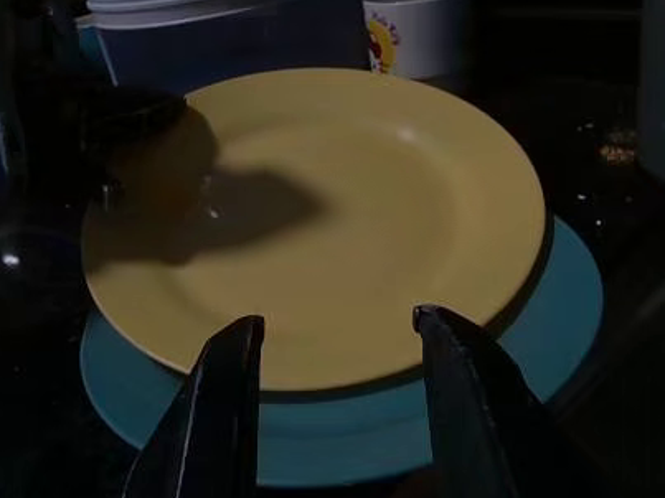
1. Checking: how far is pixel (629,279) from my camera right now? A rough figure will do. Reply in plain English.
Pixel (629,279) has a depth from the camera of 31 cm.
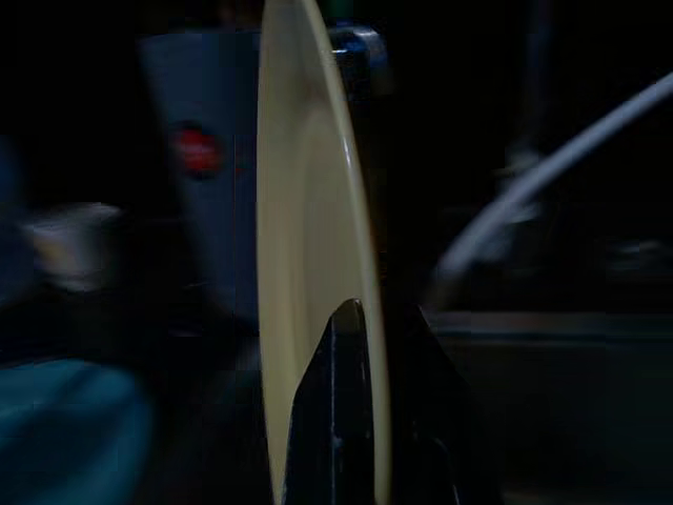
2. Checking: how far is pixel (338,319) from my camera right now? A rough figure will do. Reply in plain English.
Pixel (338,319) has a depth from the camera of 8 cm.
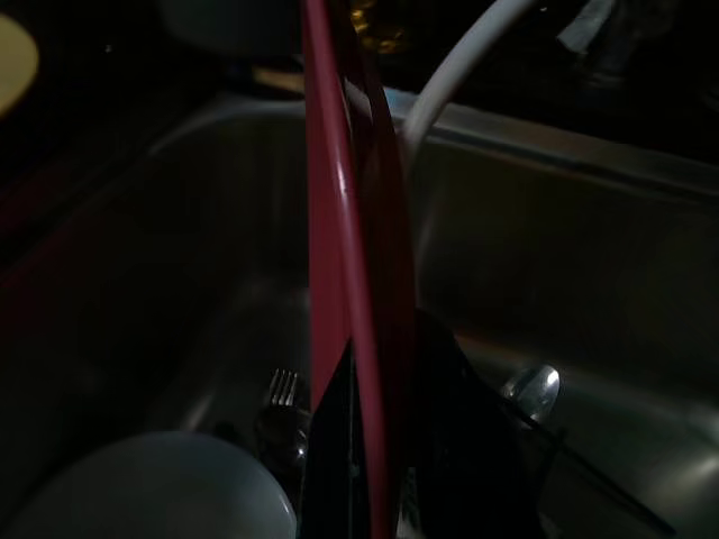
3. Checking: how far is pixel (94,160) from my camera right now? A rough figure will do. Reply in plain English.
Pixel (94,160) has a depth from the camera of 23 cm.
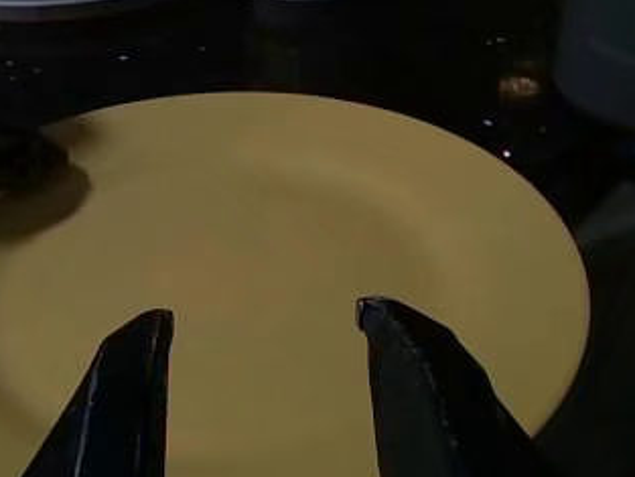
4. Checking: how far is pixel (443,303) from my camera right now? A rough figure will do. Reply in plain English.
Pixel (443,303) has a depth from the camera of 25 cm.
